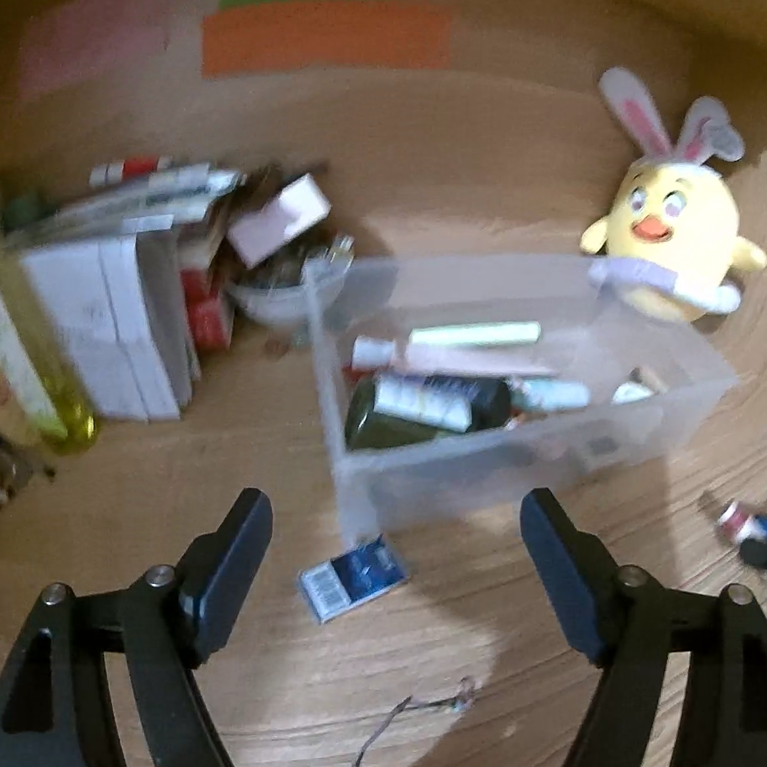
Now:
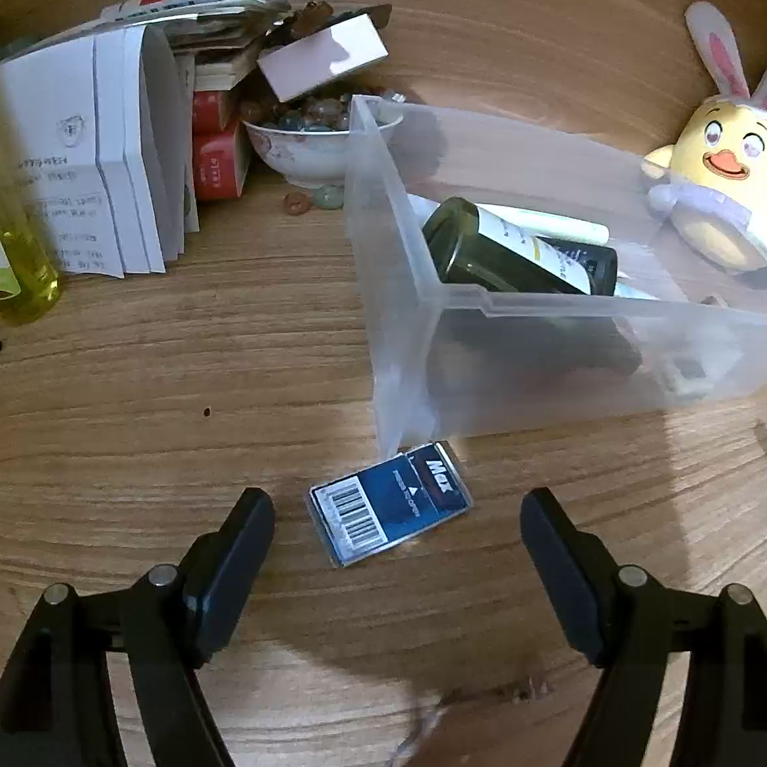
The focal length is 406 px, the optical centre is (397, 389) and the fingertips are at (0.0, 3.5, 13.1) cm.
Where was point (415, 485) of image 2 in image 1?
[368, 567]
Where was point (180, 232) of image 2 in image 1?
[187, 383]
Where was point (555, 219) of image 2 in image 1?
[491, 328]
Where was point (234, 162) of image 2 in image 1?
[221, 320]
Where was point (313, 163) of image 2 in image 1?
[283, 315]
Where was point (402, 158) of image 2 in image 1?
[357, 296]
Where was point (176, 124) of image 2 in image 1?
[171, 301]
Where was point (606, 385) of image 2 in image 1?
[521, 477]
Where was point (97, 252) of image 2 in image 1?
[124, 401]
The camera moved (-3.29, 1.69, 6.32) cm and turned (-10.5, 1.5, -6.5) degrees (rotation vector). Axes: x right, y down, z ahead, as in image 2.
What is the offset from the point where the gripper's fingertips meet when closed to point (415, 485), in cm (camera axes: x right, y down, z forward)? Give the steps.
In image 1: (368, 567)
Lens distortion: too large to triangulate
Estimated depth: about 13.2 cm
Right of the camera = (x - centre x) * depth / focal length = (415 - 397) * 13.2 / 406 = 0.6 cm
Down from the camera = (y - centre y) * depth / focal length = (485 - 389) * 13.2 / 406 = 3.1 cm
Offset = (right, down, depth) - fingertips = (0.6, 3.1, 13.2) - (0.0, 3.5, 13.1) = (0.6, -0.4, 0.1) cm
Between the fingers? yes
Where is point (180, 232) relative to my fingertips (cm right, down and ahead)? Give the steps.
In image 1: (187, 383)
Lens distortion: too large to triangulate
Estimated depth: about 19.0 cm
Right of the camera: about -12.0 cm
Down from the camera: about -8.7 cm
Offset = (right, down, depth) - fingertips = (-12.0, -8.7, 19.0) - (0.0, 3.5, 13.1) = (-12.0, -12.2, 5.9) cm
Between the fingers? no
